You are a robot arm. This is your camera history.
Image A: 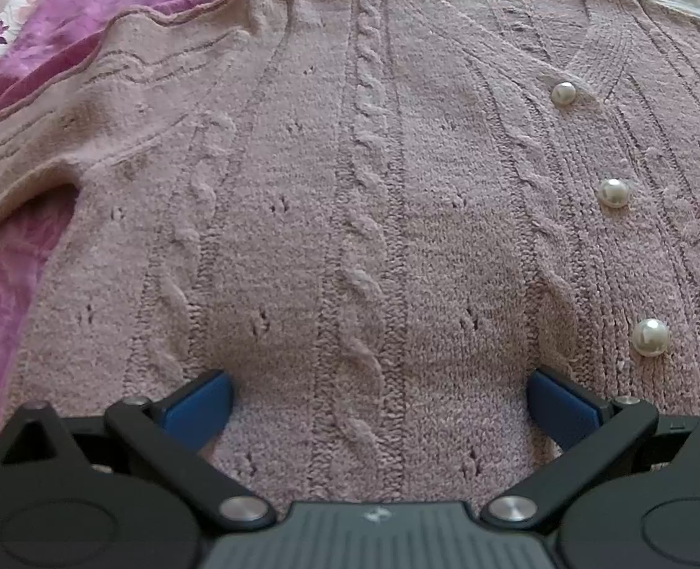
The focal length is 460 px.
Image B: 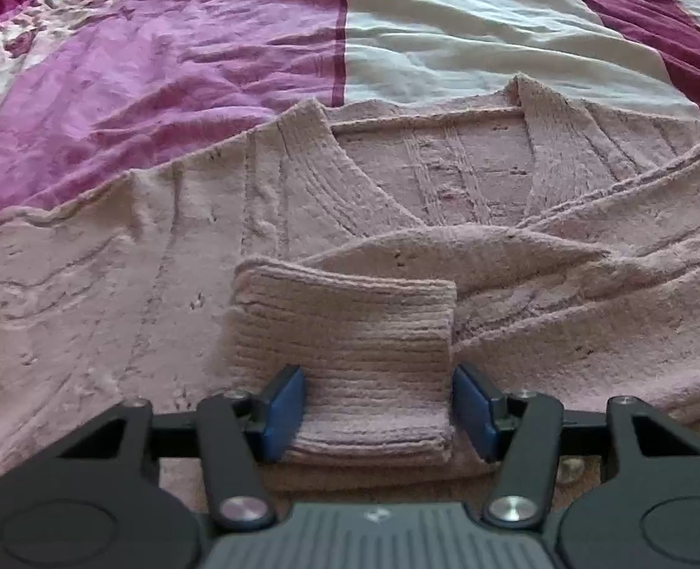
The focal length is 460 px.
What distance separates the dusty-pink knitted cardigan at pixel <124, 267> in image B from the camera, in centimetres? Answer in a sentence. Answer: The distance between the lens and the dusty-pink knitted cardigan at pixel <124, 267> in image B is 22.3 centimeters.
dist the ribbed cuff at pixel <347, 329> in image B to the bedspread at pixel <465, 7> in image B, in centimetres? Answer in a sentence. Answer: The estimated distance from the bedspread at pixel <465, 7> in image B to the ribbed cuff at pixel <347, 329> in image B is 40.3 centimeters.
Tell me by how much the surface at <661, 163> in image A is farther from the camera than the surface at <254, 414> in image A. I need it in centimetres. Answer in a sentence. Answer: From the viewpoint, the surface at <661, 163> in image A is farther than the surface at <254, 414> in image A by approximately 3.9 centimeters.
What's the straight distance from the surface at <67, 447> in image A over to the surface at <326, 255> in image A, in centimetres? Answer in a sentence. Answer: The estimated distance from the surface at <326, 255> in image A to the surface at <67, 447> in image A is 11.8 centimeters.
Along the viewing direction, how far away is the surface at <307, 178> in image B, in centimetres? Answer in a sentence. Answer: The surface at <307, 178> in image B sits 24.9 centimeters from the camera.
